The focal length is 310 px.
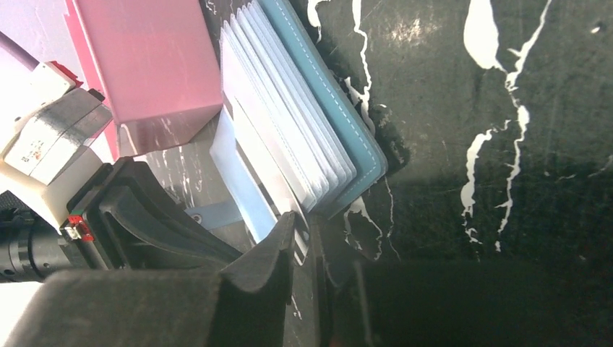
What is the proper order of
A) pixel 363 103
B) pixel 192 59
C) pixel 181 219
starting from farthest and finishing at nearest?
pixel 181 219 > pixel 192 59 > pixel 363 103

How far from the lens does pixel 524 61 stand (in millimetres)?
73

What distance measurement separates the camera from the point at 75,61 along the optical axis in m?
0.654

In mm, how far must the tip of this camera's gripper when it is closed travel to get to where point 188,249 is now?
117

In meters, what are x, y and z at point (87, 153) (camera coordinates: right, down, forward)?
(-0.141, -0.015, 0.199)

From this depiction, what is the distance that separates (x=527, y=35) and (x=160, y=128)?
0.217m

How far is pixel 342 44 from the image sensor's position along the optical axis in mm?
119

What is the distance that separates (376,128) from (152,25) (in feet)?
0.523

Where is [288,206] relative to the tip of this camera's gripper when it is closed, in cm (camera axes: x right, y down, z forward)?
(-0.7, -0.5, 0.0)

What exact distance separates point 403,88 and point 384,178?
35mm

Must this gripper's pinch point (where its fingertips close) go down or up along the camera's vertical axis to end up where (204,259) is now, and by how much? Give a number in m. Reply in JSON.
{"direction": "down", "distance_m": 0.043}

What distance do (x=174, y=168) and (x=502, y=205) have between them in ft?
1.519

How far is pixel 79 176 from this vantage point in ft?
0.634

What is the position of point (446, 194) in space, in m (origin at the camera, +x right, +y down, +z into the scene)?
(0.045, 0.006, 0.100)

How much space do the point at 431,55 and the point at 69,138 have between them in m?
0.168

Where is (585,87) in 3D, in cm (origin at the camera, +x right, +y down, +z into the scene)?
(5.9, -1.9, 6.5)

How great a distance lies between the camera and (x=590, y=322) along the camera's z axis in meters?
0.077

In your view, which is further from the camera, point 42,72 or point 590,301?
point 42,72

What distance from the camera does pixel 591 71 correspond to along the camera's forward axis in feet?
0.209

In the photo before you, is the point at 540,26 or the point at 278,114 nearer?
the point at 540,26

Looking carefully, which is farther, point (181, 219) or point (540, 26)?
point (181, 219)

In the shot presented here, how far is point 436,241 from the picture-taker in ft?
0.356

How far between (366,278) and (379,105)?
0.088 m

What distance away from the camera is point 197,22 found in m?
0.206

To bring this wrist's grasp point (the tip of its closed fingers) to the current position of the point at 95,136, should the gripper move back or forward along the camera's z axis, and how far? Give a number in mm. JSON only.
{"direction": "forward", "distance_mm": 20}

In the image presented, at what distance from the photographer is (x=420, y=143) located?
0.102 m

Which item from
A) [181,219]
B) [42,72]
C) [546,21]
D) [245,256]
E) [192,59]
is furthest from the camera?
[181,219]
